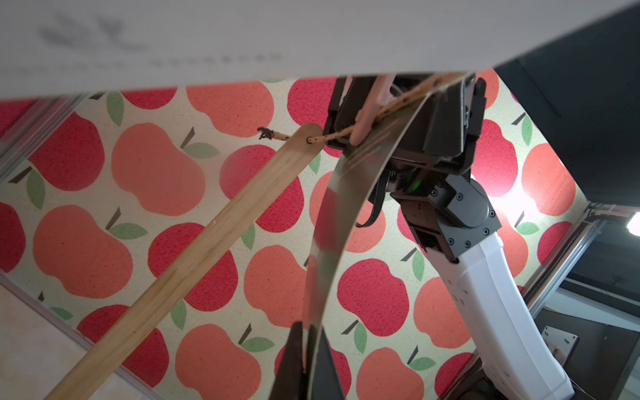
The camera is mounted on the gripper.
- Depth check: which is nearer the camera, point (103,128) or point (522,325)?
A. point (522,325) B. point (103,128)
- A
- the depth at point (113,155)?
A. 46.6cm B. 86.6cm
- A
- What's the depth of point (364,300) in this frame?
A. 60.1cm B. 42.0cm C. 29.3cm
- A
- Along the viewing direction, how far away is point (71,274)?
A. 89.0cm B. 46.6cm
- B
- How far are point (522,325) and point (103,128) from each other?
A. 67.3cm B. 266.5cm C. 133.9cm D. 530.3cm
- A
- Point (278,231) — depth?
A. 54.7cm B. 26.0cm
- A
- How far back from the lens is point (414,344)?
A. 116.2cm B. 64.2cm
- B
